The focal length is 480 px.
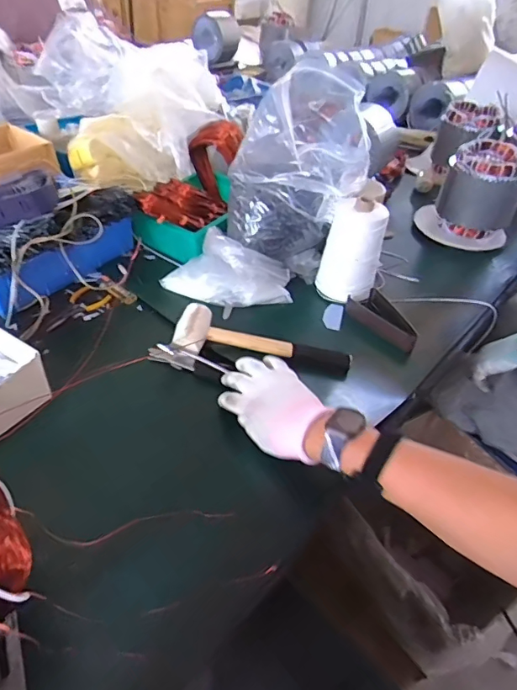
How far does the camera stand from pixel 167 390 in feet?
2.417

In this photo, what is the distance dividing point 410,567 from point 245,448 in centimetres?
73.3

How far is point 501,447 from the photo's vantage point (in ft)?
3.376

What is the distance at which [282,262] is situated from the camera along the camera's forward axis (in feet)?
2.801

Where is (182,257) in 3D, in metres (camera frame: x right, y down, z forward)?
(-0.143, -0.164, 0.895)

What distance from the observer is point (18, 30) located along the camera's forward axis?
1.948 m

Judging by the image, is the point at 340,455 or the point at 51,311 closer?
the point at 340,455

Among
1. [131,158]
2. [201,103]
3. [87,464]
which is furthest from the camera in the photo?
[201,103]

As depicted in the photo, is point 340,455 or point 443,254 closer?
point 340,455

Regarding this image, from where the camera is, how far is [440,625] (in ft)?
2.466

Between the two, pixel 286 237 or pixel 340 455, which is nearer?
pixel 340 455

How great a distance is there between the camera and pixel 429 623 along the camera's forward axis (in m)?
0.759

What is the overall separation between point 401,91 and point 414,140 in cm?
26.1

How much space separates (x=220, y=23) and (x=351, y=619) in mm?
2044

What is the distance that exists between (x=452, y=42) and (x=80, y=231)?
1780mm

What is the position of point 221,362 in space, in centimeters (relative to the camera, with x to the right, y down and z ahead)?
(-5.4, 2.5, 69.2)

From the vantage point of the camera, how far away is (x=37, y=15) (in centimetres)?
191.2

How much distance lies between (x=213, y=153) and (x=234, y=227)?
314 millimetres

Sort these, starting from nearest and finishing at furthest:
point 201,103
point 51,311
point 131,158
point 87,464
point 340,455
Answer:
point 340,455
point 87,464
point 51,311
point 131,158
point 201,103

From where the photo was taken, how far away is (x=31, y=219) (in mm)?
718

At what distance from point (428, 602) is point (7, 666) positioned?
63.6cm

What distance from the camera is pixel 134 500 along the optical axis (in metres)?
0.699

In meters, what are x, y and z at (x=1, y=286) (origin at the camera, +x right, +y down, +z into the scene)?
(-0.383, -0.087, 0.710)
